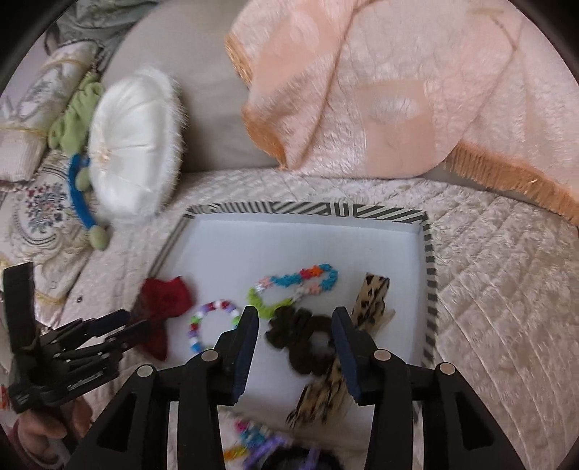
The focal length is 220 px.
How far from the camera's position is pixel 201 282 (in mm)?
271

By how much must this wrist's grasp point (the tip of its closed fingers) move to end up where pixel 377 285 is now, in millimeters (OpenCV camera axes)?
(68, -14, 38)

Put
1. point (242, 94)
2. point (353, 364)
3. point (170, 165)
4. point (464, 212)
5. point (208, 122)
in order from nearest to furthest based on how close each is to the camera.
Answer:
point (353, 364)
point (464, 212)
point (242, 94)
point (170, 165)
point (208, 122)

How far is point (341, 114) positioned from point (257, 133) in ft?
0.44

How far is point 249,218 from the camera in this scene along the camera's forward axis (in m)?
0.30

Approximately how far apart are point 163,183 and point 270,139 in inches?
8.57

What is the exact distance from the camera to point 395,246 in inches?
8.91

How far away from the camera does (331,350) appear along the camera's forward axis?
173 millimetres

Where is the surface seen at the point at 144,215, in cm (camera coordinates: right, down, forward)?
(-31.2, -8.8, 39.6)

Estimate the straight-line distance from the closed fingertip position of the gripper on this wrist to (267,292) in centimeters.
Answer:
11.1

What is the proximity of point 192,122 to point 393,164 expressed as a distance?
1.319ft

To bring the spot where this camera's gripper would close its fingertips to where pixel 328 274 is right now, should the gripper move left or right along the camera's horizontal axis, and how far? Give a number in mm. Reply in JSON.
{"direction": "right", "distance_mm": 37}

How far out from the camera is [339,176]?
12.60 inches

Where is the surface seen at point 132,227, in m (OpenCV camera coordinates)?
(-0.377, -0.070, 0.431)

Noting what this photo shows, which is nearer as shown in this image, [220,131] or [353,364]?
[353,364]

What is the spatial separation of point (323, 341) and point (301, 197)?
21.1 cm

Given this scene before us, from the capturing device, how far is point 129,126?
0.29 m

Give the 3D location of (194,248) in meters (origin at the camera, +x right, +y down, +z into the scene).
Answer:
(-0.146, -0.012, 0.312)

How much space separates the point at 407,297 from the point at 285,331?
0.12 meters

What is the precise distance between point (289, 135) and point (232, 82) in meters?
0.16

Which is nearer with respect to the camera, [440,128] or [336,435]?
[336,435]

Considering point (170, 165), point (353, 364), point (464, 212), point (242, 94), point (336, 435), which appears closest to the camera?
point (353, 364)

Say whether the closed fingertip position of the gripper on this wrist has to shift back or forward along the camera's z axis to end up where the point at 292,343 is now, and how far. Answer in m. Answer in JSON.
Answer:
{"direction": "forward", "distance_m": 0.051}

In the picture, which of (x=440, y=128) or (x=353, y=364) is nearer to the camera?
(x=353, y=364)

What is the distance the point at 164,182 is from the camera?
358 millimetres

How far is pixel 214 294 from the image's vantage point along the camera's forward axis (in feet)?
0.84

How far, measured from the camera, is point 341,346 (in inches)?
3.68
